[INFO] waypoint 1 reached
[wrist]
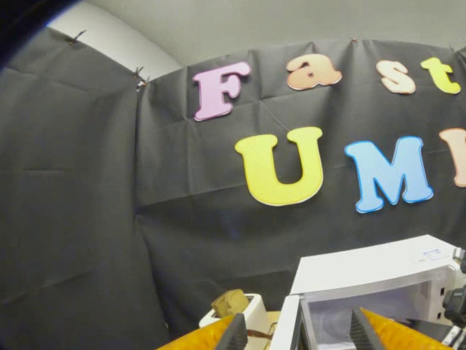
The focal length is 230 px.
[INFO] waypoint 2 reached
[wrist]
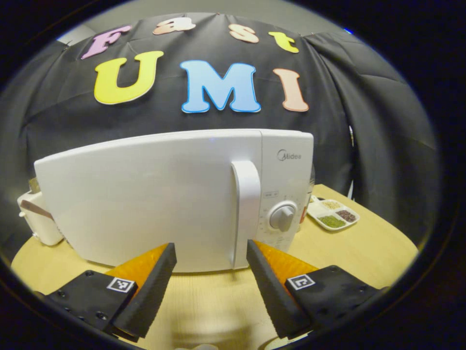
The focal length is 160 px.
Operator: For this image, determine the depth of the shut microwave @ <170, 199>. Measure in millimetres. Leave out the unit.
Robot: 172
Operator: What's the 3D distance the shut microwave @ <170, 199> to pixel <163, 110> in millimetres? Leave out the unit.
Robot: 526
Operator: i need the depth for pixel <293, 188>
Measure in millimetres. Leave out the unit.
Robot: 202
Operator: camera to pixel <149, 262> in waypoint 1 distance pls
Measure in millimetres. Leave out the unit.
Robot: 865
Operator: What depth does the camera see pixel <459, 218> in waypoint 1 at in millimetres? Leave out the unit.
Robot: 591
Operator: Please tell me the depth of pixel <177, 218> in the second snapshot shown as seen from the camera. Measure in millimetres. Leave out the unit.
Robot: 182
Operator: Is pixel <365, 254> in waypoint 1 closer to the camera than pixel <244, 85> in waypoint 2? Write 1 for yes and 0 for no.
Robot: 1
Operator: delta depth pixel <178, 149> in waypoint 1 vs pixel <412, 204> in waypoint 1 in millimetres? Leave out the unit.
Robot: 323
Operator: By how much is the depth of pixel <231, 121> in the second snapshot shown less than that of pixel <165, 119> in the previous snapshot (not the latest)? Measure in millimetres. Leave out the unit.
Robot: 468
